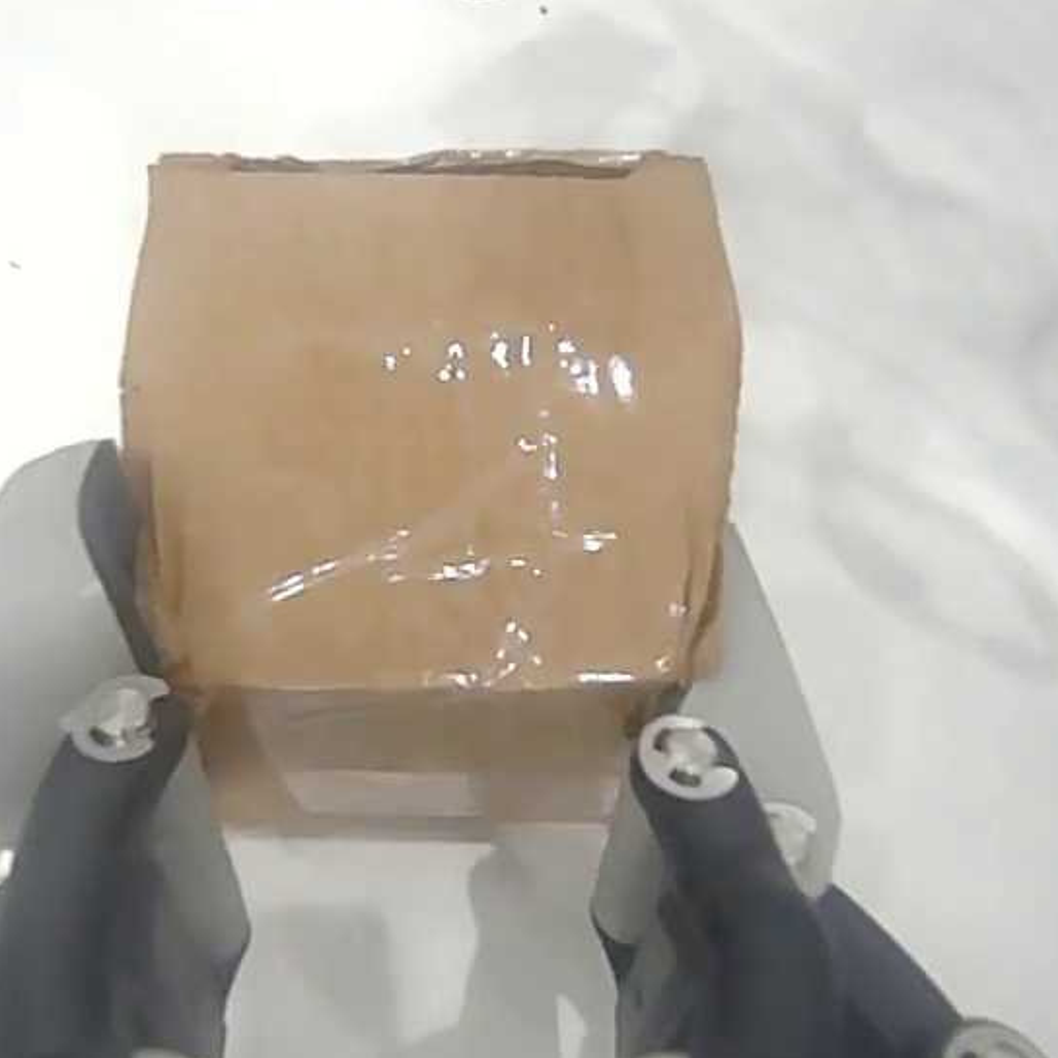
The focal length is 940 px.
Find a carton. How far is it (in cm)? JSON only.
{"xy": [430, 389], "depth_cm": 11.2}
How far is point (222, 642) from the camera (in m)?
0.106
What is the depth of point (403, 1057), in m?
0.153
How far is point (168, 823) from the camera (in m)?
0.088
